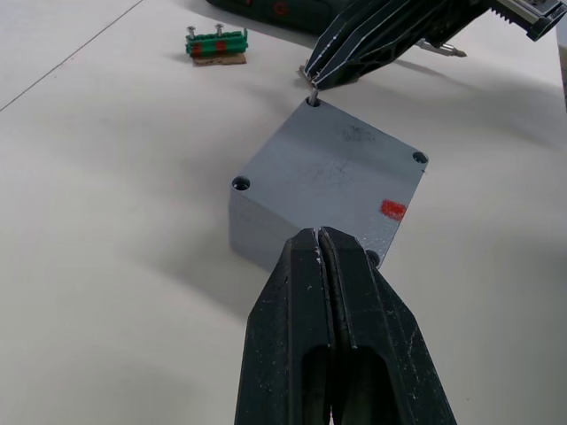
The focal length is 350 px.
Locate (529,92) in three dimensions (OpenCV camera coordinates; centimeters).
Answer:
(23.5, -11.2, 32.5)

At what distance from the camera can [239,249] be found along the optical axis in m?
0.18

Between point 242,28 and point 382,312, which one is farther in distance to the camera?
point 242,28

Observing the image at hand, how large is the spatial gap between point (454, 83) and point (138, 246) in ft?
0.97

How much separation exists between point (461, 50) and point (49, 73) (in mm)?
357

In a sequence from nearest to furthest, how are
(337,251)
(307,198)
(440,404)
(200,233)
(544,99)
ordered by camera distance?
(440,404) → (337,251) → (307,198) → (200,233) → (544,99)

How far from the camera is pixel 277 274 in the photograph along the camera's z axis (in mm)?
73

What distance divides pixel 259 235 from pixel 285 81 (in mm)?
161

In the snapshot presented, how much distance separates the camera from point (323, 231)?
8.8 cm

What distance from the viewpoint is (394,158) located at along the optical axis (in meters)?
0.17

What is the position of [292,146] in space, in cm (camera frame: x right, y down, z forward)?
(0.5, -3.0, 16.6)

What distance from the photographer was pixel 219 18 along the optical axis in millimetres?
308

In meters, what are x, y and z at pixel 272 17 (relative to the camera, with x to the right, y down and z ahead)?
(-0.008, -0.167, 0.299)

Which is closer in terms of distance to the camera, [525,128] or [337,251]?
[337,251]

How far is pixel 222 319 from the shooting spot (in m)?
0.17

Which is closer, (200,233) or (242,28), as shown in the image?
(200,233)

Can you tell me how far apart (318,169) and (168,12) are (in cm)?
23.9

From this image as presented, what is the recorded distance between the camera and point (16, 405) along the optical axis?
0.456 ft

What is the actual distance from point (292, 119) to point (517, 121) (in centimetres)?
23.6

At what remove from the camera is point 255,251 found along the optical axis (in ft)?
0.58

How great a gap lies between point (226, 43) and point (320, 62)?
0.428 feet

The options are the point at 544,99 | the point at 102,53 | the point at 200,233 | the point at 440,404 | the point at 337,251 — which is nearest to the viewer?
the point at 440,404

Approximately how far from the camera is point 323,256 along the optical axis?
7.8 centimetres
